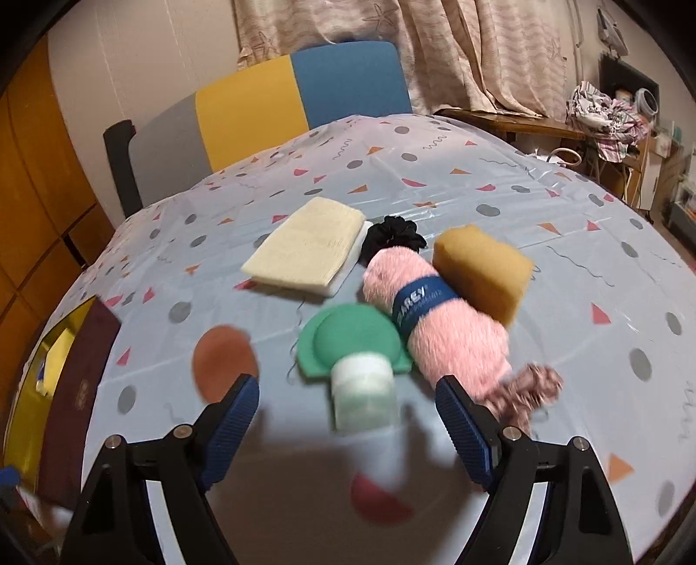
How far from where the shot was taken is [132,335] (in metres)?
0.243

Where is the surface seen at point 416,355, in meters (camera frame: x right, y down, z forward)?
(0.042, 0.031, 0.156)

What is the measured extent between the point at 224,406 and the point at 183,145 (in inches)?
41.85

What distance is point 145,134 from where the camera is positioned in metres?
0.677

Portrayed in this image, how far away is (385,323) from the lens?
168 mm

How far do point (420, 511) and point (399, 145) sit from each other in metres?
0.518

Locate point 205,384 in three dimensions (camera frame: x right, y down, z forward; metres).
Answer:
(-0.091, 0.052, 0.151)

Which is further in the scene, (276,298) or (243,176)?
(243,176)

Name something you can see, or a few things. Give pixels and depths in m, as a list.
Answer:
- brown egg-shaped sponge (224, 361): 0.160 m
- cream wedge sponge (305, 250): 0.233 m
- brownish-pink scrunchie (529, 391): 0.115 m
- pink fluffy roll (440, 322): 0.148 m
- tan sponge (483, 265): 0.145 m
- black scrunchie (394, 237): 0.227 m

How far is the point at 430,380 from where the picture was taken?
0.482 feet

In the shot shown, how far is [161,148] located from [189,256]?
817mm

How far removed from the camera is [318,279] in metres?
0.210

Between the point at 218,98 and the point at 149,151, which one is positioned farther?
the point at 149,151

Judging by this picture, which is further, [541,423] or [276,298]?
[276,298]

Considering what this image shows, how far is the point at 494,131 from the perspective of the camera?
0.608 metres

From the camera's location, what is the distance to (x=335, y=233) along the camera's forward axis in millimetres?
239

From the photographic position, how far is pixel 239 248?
0.317 meters

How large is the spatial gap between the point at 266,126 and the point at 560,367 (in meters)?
0.986
